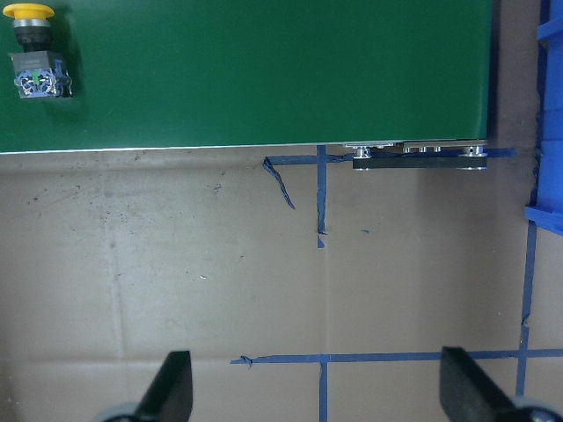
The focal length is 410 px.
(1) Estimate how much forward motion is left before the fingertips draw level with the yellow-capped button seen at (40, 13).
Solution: I'd say 22.3 cm.
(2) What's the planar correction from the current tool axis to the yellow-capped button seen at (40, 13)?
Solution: It's 22.8 cm to the left and 20.9 cm up in the gripper's frame.
